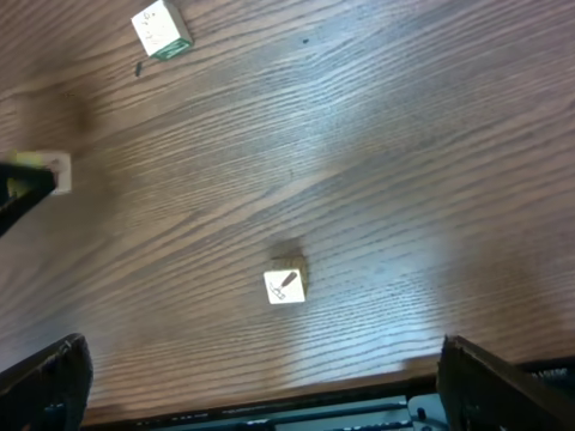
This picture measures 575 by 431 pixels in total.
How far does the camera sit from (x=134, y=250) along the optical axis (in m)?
0.373

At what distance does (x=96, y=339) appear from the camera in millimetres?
409

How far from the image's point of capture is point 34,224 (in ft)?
1.260

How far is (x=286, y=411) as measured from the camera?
0.372 meters

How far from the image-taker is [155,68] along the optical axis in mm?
324

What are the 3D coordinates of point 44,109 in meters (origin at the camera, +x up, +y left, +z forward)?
(0.100, 0.228, 0.350)

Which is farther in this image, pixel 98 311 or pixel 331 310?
pixel 98 311

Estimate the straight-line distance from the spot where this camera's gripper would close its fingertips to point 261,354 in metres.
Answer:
0.303

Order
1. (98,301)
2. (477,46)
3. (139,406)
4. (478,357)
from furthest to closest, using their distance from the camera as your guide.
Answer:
(139,406) > (98,301) > (477,46) > (478,357)

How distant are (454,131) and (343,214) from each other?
0.106 m

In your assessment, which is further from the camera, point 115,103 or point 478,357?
point 115,103

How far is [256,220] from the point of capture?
0.345 m

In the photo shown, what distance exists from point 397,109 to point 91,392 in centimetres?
43.8

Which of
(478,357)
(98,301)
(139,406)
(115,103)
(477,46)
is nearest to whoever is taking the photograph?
(478,357)

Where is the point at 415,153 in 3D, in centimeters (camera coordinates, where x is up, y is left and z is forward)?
(4.8, -9.9, 30.9)

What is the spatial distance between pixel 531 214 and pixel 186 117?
0.287 m

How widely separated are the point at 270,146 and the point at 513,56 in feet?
0.615

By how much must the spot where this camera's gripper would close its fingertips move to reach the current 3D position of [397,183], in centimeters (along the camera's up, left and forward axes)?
(6.0, -9.4, 22.3)

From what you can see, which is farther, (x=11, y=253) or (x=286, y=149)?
(x=11, y=253)

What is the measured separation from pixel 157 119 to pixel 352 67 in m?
0.170

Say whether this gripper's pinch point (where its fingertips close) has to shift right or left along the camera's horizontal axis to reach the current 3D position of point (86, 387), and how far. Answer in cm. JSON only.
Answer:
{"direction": "left", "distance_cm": 4.3}

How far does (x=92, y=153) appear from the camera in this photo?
13.90 inches

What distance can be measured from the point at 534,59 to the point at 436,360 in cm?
25.2

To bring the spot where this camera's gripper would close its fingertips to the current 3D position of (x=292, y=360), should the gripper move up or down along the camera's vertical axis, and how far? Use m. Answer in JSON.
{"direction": "down", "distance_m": 0.106}

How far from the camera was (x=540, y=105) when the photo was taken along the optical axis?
0.288 metres

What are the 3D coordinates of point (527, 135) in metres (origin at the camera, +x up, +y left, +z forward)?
(0.058, -0.175, 0.294)

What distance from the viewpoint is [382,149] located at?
312 mm
